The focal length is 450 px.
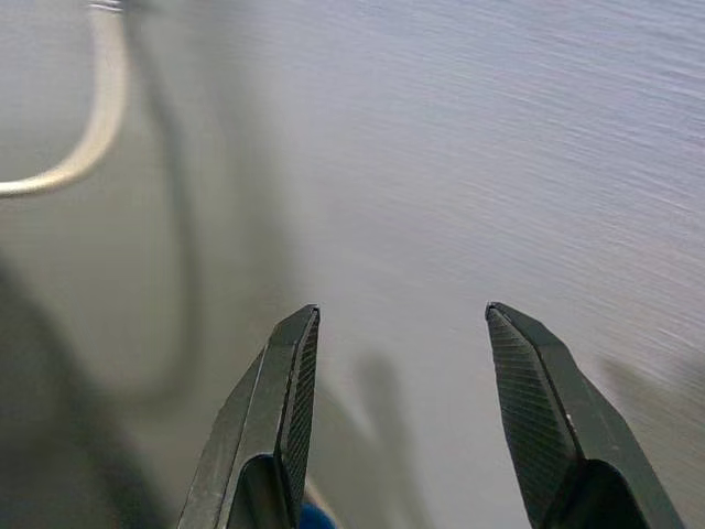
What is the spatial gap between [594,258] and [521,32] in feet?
0.27

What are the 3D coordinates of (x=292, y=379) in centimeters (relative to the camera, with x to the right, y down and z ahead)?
(-1.1, 2.1, 8.0)

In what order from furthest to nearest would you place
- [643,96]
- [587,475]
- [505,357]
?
1. [643,96]
2. [505,357]
3. [587,475]

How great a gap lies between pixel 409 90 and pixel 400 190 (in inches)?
1.74

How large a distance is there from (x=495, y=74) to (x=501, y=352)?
0.11 meters

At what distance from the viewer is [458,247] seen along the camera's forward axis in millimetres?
197

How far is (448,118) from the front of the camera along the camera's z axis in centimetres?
18.2

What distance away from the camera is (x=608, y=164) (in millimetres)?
147

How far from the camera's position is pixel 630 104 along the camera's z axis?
5.44 inches

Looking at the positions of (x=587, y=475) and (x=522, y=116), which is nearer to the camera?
(x=587, y=475)

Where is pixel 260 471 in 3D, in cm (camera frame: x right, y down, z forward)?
(-1.4, 3.2, 6.8)

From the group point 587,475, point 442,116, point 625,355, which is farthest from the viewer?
point 442,116

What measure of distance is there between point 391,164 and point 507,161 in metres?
0.06

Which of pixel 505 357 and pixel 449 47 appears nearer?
pixel 505 357

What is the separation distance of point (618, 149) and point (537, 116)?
2.9 centimetres

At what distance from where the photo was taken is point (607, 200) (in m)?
0.15

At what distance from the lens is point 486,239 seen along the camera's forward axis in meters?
0.18

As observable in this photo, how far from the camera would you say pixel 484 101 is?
0.556 ft

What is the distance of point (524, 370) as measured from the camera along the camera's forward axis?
87 mm

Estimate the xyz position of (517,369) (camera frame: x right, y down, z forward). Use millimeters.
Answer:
(33, 22, 91)

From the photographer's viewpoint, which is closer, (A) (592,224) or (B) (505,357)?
(B) (505,357)

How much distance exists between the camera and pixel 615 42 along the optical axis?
136mm
